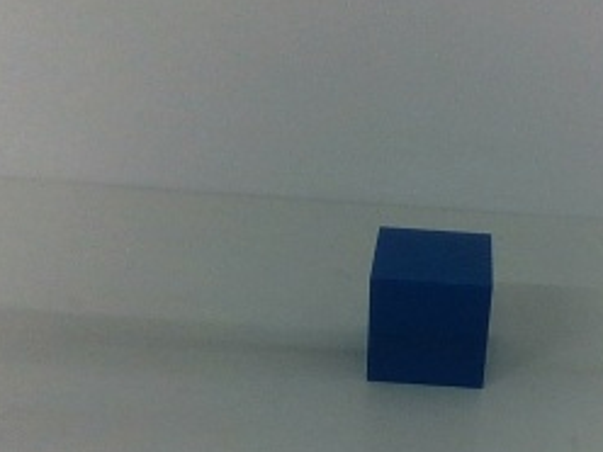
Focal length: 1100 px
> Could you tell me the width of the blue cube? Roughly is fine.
approximately 50 millimeters
